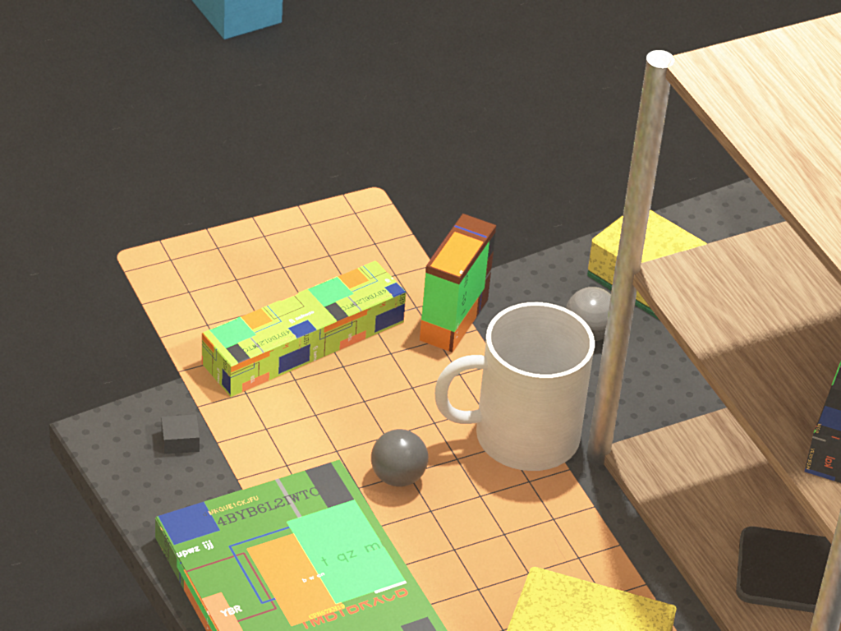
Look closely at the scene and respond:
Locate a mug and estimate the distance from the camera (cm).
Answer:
(525,402), 192.5 cm

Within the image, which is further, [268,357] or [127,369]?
[127,369]

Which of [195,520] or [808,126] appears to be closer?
[808,126]

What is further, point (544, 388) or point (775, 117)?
point (544, 388)

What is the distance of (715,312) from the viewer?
71.94 inches

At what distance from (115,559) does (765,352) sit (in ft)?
3.74

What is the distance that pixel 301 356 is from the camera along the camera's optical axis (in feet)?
6.66

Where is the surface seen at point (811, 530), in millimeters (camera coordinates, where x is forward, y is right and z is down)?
(1935, 288, 158)

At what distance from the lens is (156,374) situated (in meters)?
2.97

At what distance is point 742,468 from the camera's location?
197.6 cm

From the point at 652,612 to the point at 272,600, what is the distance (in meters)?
0.27

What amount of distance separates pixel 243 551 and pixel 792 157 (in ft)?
1.62

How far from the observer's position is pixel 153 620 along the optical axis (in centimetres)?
271.2

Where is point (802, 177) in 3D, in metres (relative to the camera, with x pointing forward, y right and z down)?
(1.650, 0.240, -0.086)

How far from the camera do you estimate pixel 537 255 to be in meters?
2.15

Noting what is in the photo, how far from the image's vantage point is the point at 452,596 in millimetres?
1879

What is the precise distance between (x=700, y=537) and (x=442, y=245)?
307 mm

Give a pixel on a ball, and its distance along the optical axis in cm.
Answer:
[399,458], 192.4 cm

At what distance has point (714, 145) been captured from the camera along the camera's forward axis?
3333 mm
